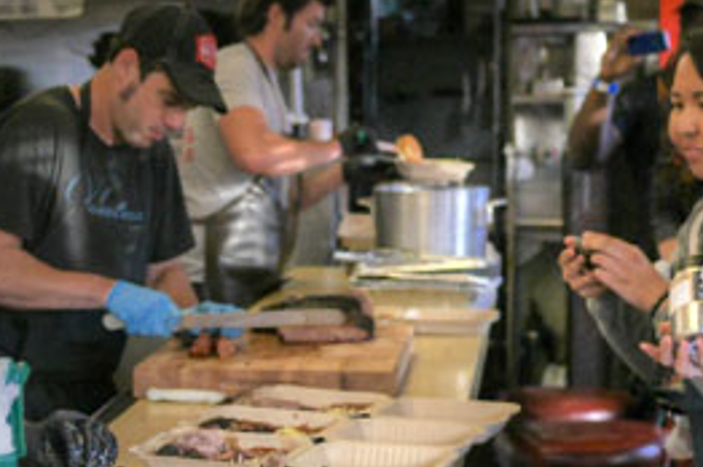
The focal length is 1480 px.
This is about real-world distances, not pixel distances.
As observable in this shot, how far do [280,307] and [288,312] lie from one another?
1.69 feet

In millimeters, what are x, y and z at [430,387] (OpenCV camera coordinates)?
(192, 378, 3640)

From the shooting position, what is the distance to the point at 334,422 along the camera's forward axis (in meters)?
2.96

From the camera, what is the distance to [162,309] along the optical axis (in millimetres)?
3659

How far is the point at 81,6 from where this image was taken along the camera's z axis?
7.02 m

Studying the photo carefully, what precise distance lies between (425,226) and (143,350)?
4.44 ft

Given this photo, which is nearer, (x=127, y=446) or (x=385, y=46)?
(x=127, y=446)

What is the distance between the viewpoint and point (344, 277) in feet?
18.4

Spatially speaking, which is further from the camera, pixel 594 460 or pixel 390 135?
pixel 390 135

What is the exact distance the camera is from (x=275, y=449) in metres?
2.69

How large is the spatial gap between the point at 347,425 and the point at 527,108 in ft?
18.1

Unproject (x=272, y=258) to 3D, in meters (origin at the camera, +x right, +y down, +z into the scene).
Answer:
(-0.28, 0.09, 5.29)

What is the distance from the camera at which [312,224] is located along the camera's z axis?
21.8 ft

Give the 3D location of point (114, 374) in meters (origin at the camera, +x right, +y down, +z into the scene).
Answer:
(-0.66, 0.39, 4.09)

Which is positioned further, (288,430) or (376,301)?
(376,301)

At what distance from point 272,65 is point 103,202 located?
176 cm

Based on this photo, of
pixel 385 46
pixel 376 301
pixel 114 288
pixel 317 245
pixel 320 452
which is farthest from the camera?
pixel 385 46

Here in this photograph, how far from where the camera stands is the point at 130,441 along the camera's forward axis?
294cm

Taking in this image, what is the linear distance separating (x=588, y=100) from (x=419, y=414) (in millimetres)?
2750

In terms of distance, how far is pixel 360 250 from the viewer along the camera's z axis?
5.98 m

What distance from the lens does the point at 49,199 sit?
3.75 meters

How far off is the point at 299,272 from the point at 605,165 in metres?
1.25

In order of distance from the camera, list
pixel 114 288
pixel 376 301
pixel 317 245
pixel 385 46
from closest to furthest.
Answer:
pixel 114 288 → pixel 376 301 → pixel 317 245 → pixel 385 46
